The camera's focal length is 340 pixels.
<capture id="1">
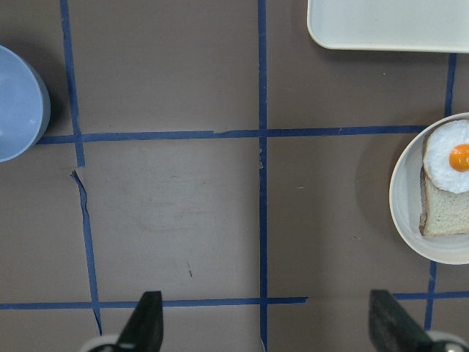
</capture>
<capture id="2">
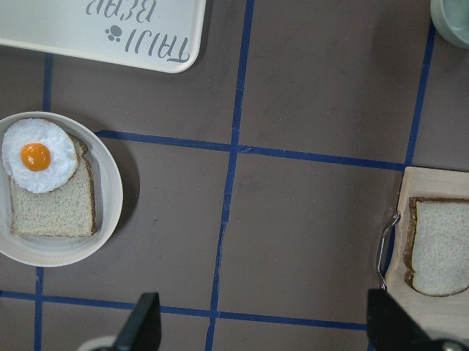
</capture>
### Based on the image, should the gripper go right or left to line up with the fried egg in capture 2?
left

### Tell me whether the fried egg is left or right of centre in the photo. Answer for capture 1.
right

